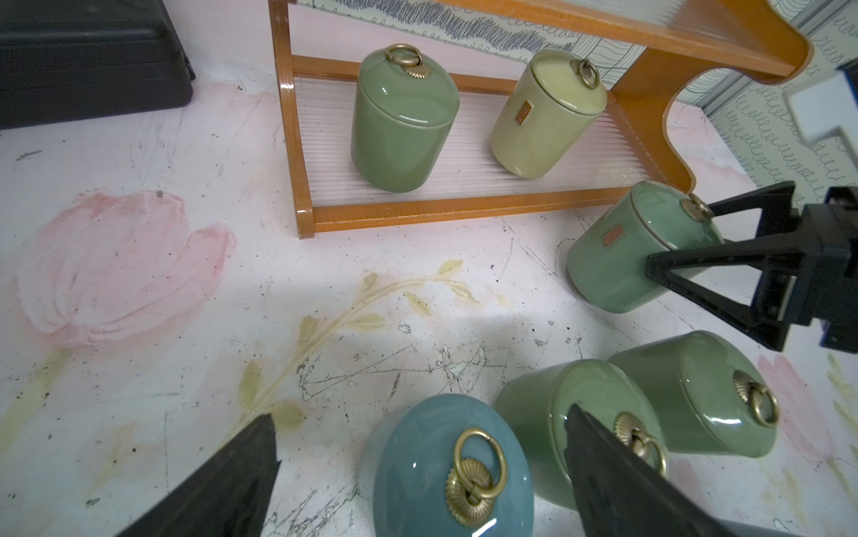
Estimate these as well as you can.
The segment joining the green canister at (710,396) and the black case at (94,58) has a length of 45 centimeters.
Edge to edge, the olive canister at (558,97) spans 7 centimeters.
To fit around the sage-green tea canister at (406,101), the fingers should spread 7 centimeters.
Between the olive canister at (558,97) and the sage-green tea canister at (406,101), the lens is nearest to the sage-green tea canister.
